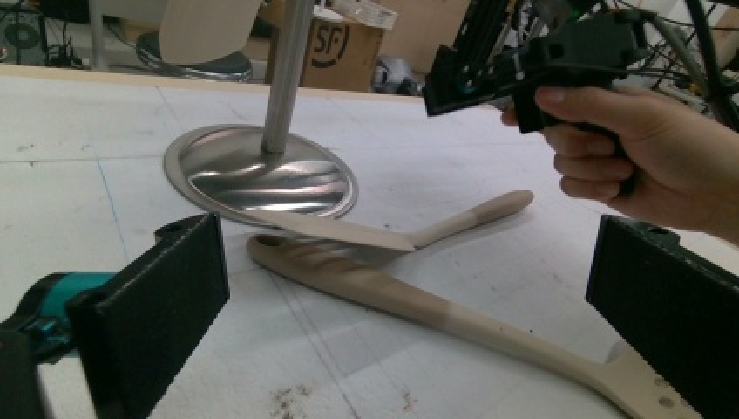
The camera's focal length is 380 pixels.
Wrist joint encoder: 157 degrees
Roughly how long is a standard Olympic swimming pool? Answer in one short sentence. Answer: An Olympic swimming pool is 50 metres long.
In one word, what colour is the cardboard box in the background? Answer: Brown
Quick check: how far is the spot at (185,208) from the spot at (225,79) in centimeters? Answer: About 96.1 cm
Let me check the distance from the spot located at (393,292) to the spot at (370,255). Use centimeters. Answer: About 5.0 cm
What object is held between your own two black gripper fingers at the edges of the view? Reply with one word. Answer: Nothing
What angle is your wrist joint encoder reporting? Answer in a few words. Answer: 157 degrees
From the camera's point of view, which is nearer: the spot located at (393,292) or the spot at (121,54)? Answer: The spot located at (393,292)
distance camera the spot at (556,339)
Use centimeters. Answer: About 24.7 cm
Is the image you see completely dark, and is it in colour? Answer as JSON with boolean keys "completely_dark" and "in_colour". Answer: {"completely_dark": false, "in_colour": true}
